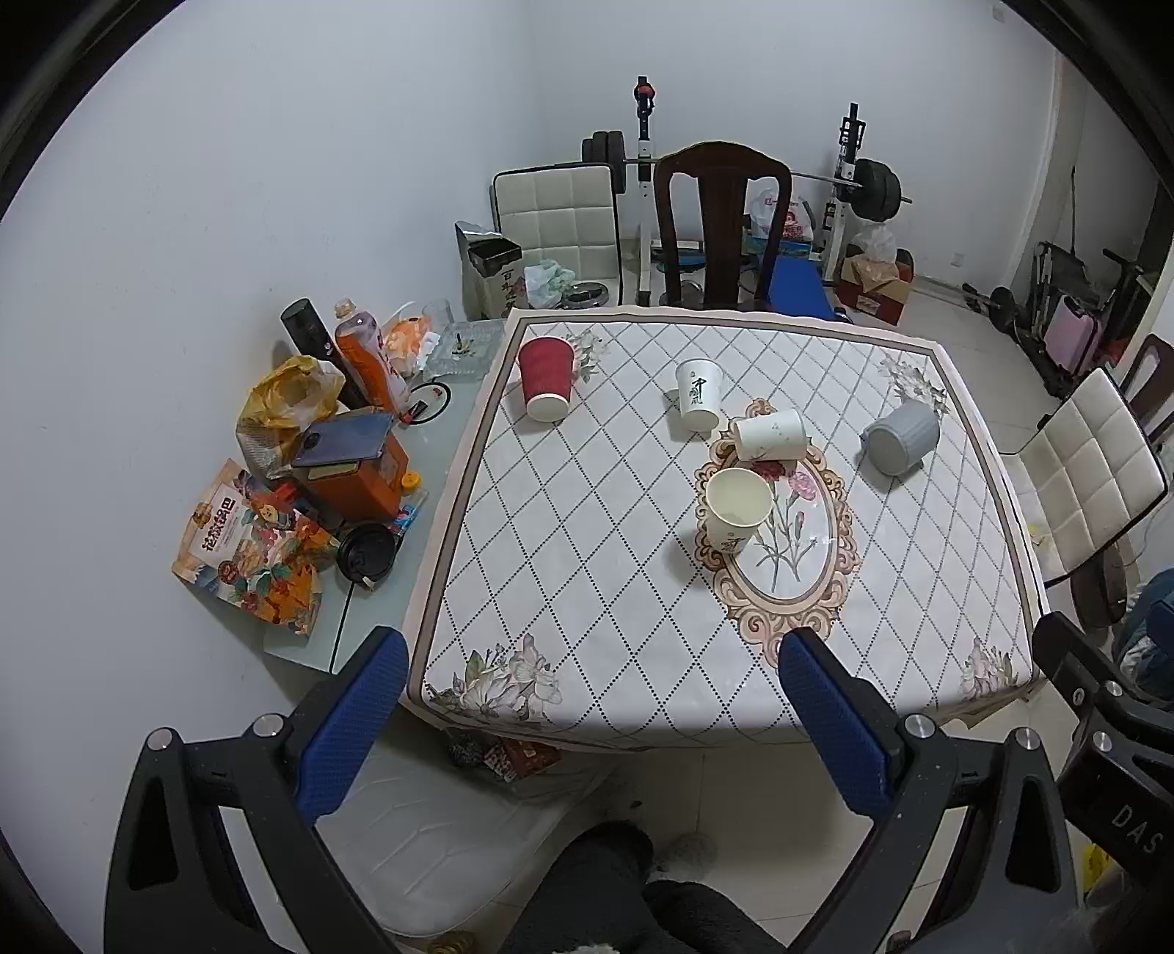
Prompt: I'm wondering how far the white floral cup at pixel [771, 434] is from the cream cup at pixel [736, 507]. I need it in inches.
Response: Around 5.8 inches.

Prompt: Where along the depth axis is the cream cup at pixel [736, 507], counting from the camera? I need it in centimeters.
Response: Around 45.9 centimeters.

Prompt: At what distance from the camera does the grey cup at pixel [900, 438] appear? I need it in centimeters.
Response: Around 49.8 centimeters.

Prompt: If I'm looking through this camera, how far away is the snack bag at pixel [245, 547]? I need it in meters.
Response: Around 0.443 meters.

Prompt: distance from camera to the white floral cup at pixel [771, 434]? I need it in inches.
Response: Around 21.4 inches.

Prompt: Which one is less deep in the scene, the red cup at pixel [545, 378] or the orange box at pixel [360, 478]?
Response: The orange box.

